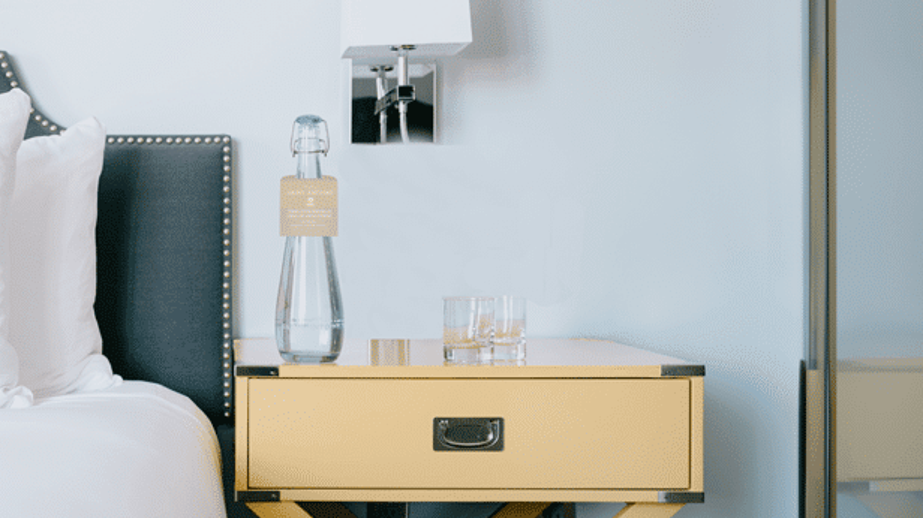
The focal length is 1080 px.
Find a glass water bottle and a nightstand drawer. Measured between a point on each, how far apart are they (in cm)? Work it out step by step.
Glass water bottle: at (307, 255), depth ≈ 141.6 cm
Nightstand drawer: at (528, 431), depth ≈ 138.2 cm
Difference across the image ≈ 36.5 cm
Depth difference = 141.6 - 138.2 = 3.4 cm
Total distance = √(difference across the image² + depth difference²) = √(36.5² + 3.4²) = 36.7 cm
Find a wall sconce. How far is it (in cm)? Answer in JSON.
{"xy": [400, 24], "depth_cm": 157.7}
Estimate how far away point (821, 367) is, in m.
1.76
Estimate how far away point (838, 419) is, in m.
1.73
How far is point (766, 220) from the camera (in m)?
1.79
